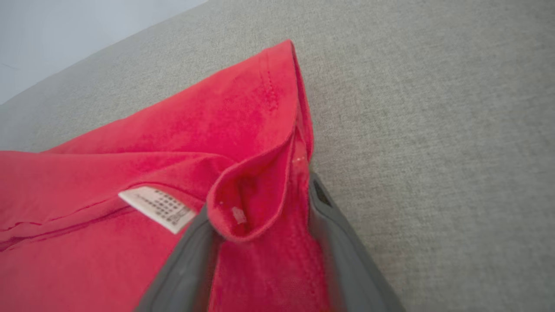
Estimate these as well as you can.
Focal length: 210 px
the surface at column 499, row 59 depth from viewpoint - 101mm
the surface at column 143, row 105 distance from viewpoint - 172mm
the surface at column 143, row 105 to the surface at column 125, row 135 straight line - 41mm
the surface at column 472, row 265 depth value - 74mm
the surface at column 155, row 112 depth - 141mm
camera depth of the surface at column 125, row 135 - 145mm
